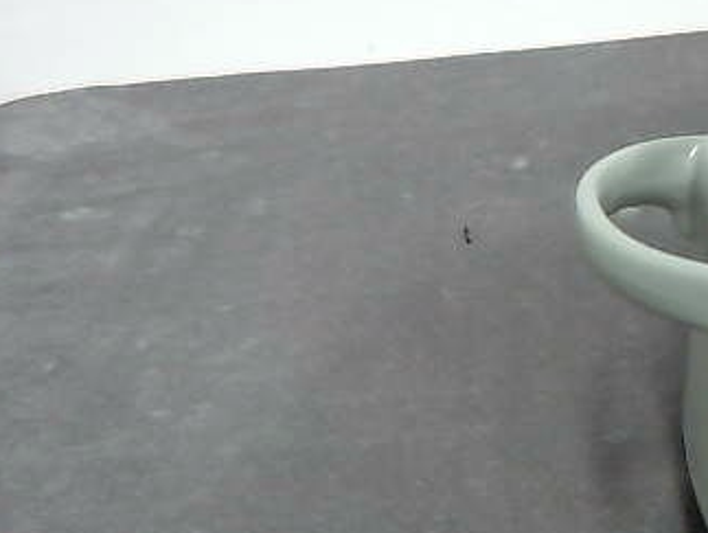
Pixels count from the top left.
Q: What depth would a depth sensor at the camera report for pixel (318,505), in mm? Just the number.
A: 322
Q: How far does pixel (318,505) sit from pixel (242,7), in mm? Just the number.
A: 495
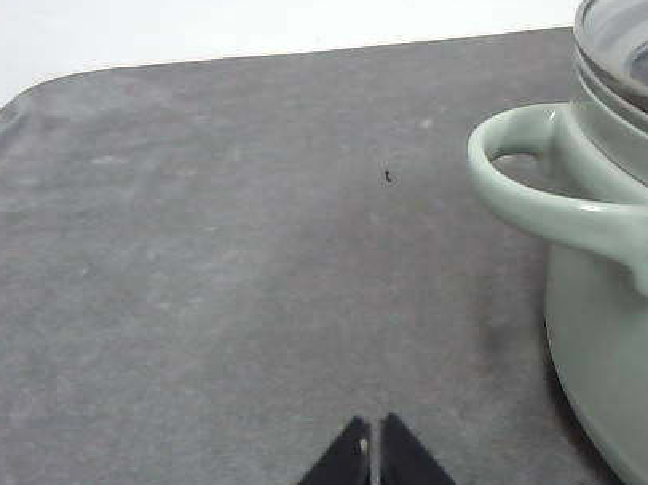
Q: What depth would a depth sensor at the camera report for pixel (184,331), in mm? Just the number.
A: 363
Q: How far does pixel (592,107) sit from pixel (184,331), in mm? Just the number.
A: 235
